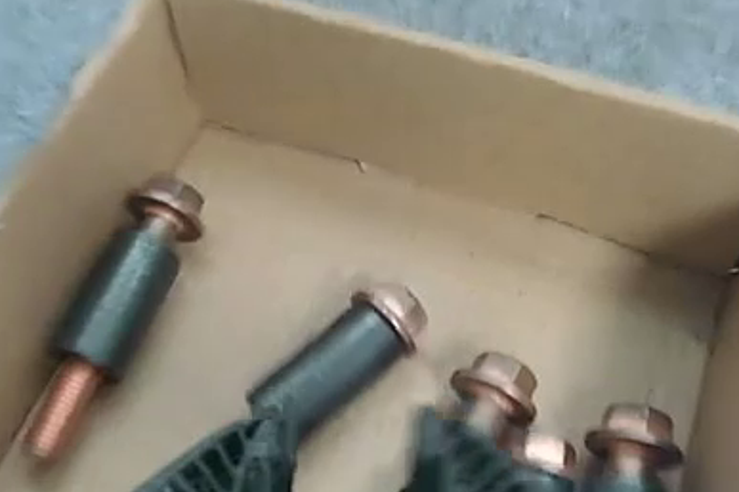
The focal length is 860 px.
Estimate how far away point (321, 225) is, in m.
0.23
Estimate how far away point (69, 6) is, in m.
0.28
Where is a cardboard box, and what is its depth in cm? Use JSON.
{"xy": [608, 233], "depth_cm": 22.3}
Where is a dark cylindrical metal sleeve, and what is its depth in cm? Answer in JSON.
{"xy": [117, 304], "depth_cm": 20.0}
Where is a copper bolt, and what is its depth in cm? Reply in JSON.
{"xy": [79, 380], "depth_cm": 19.6}
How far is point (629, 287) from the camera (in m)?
0.22
